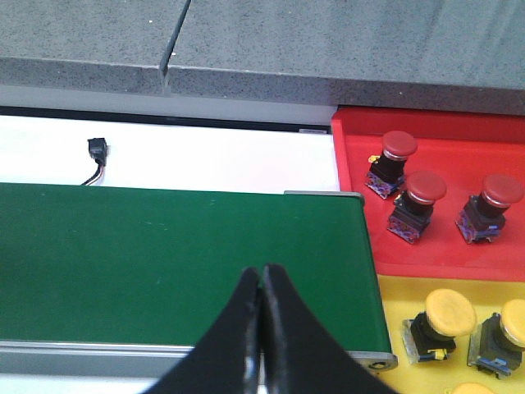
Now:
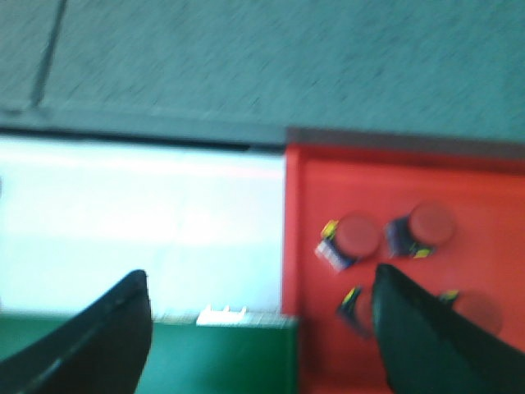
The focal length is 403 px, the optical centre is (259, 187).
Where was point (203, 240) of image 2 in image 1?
[272, 180]
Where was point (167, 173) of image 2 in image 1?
[239, 142]
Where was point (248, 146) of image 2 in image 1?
[299, 129]
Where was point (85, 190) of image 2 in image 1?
[177, 150]
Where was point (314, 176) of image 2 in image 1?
[354, 145]
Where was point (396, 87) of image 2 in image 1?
[410, 65]
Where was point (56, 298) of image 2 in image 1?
hidden
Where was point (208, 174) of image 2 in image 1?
[271, 143]
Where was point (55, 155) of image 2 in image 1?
[153, 130]
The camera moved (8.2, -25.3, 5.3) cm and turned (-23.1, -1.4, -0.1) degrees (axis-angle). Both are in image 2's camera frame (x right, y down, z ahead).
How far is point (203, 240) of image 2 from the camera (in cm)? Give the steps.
Same point in image 1: (272, 180)
Lens distortion: small
Without the rotation = (272, 180) rotated by (23.1, 1.4, 0.1) degrees = (284, 7)
Shift in y = 7 - 240 = -233 px
Pixels from centre = 7 - 187 = -180 px
Depth = (focal length · move down - pixels from centre · move ahead) / shift = (403 · (-25.3) - (-180) · 5.3) / (-233) = (-10195.9 - (-954)) / (-233) = -9241.9 / (-233) = 39.7 cm
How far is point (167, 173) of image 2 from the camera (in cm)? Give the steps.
Same point in image 1: (239, 142)
Lens distortion: small
Without the rotation = (239, 142) rotated by (23.1, 1.4, 0.1) degrees = (247, -41)
Shift in y = -41 - 173 = -214 px
Pixels from centre = -41 - 187 = -228 px
Depth = (focal length · move down - pixels from centre · move ahead) / shift = (403 · (-25.3) - (-228) · 5.3) / (-214) = (-10195.9 - (-1208.4)) / (-214) = -8987.5 / (-214) = 42.0 cm
